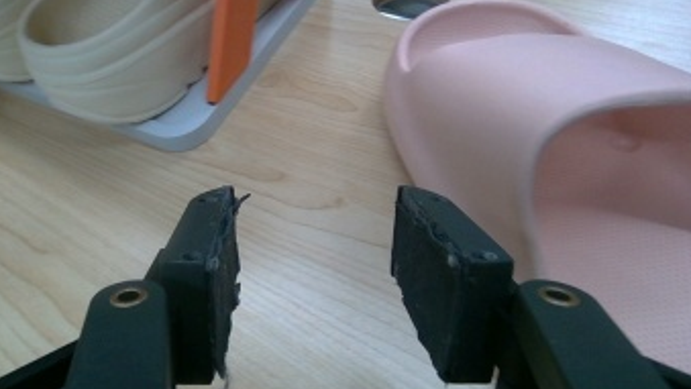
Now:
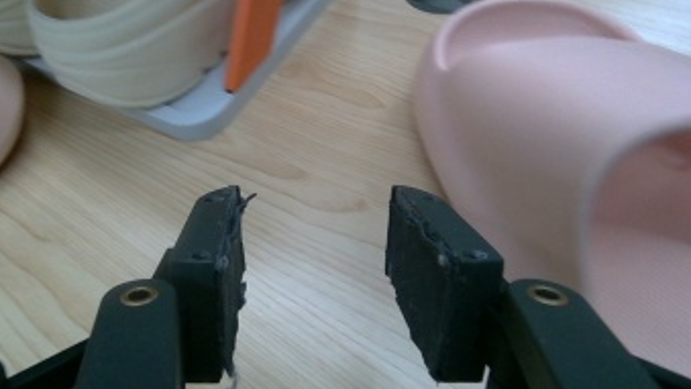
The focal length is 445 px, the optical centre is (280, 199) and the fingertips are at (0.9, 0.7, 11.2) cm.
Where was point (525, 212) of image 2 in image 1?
[482, 196]
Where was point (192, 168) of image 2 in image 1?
[179, 177]
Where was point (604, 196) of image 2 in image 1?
[545, 176]
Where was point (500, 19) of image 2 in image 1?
[458, 21]
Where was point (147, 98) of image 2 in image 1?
[135, 114]
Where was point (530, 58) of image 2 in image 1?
[481, 55]
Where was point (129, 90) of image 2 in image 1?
[117, 107]
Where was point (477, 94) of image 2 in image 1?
[436, 91]
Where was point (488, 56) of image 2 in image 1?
[446, 55]
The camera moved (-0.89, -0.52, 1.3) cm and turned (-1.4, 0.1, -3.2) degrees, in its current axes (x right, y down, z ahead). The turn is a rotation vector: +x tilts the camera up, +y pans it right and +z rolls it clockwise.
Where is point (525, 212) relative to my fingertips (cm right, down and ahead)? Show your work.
In image 1: (482, 196)
Lens distortion: small
Without the rotation = (482, 196) rotated by (1.4, -0.1, 3.2) degrees = (481, 196)
Disparity in x = 481 - 525 = -44 px
Pixels from centre = 481 - 280 = 201 px
Depth = (focal length × move right - pixels from centre × move ahead) / disparity = (445 × (-0.89) - 201 × 1.3) / (-44) = (-396.05 - 261.3) / (-44) = -657.35 / (-44) = 14.9 cm
Right of the camera = (x - centre x) × depth / focal length = (525 - 280) × 14.9 / 445 = 8.2 cm
Down from the camera = (y - centre y) × depth / focal length = (212 - 199) × 14.9 / 445 = 0.4 cm
From the fingertips = (right, down, depth) - fingertips = (8.2, 0.4, 14.9) - (0.9, 0.7, 11.2) = (7.3, -0.3, 3.7) cm
Between the fingers? no
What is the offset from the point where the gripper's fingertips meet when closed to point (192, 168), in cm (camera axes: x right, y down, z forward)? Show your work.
In image 1: (179, 177)
Lens distortion: small
Without the rotation = (179, 177) rotated by (1.4, -0.1, 3.2) degrees = (180, 160)
Disparity in x = 180 - 192 = -12 px
Pixels from centre = 180 - 280 = -100 px
Depth = (focal length × move right - pixels from centre × move ahead) / disparity = (445 × (-0.89) - (-100) × 1.3) / (-12) = (-396.05 - (-130)) / (-12) = -266.05 / (-12) = 22.2 cm
Right of the camera = (x - centre x) × depth / focal length = (192 - 280) × 22.2 / 445 = -4.4 cm
Down from the camera = (y - centre y) × depth / focal length = (168 - 199) × 22.2 / 445 = -1.5 cm
From the fingertips = (right, down, depth) - fingertips = (-4.4, -1.5, 22.2) - (0.9, 0.7, 11.2) = (-5.3, -2.2, 11.0) cm
Between the fingers? no
